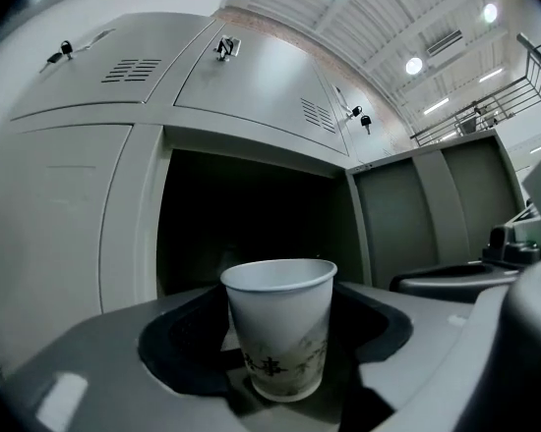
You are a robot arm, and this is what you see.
(1) Tell which is farther away: point (x=214, y=265) or point (x=320, y=159). Format: JSON
Solution: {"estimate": "point (x=214, y=265)"}
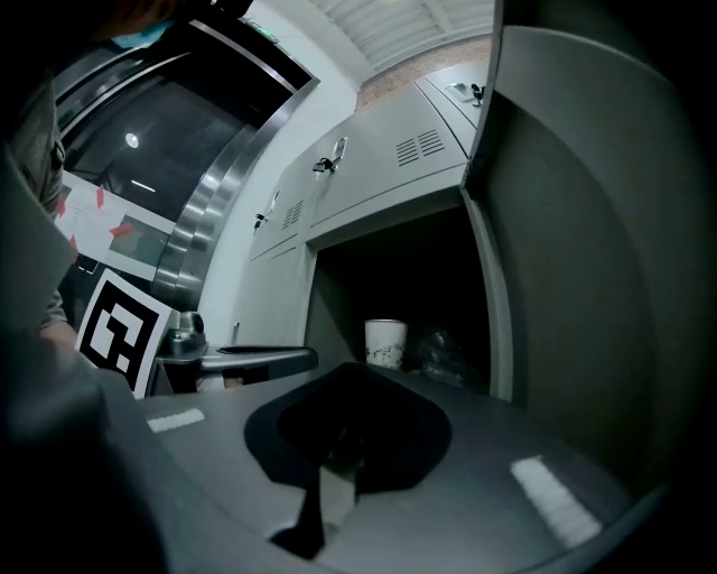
(2) Tell which is farther away: point (x=363, y=224) or point (x=315, y=243). Format: JSON
Solution: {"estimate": "point (x=315, y=243)"}
